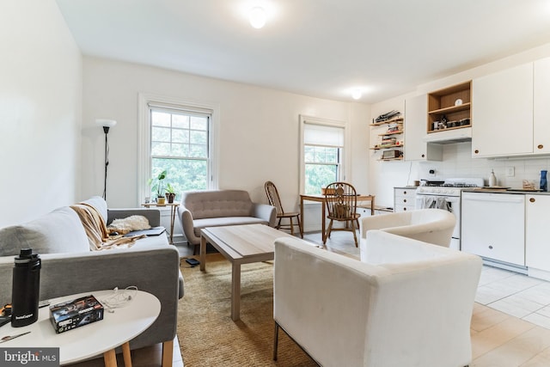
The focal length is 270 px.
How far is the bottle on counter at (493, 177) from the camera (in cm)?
354.3
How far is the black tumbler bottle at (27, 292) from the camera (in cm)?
88.6
